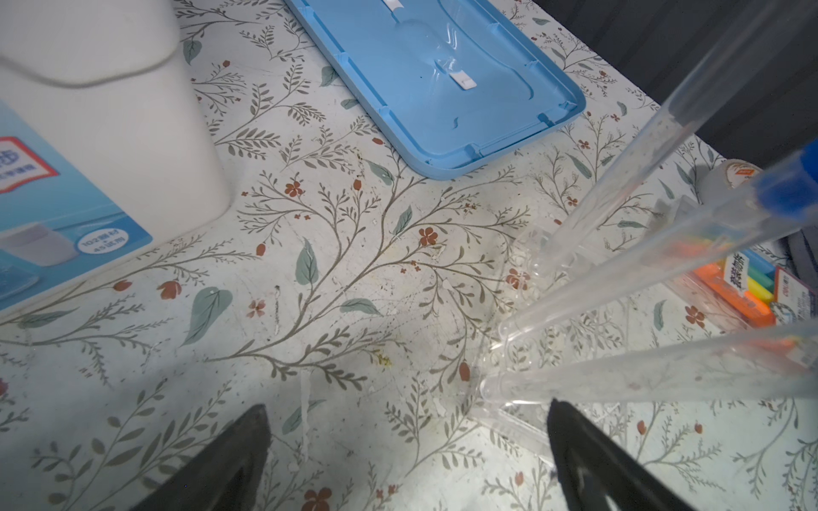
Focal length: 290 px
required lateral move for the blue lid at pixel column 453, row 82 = right
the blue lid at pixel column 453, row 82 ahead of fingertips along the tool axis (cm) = 28.8
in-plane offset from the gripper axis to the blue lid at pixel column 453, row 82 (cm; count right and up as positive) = [5.0, 10.5]
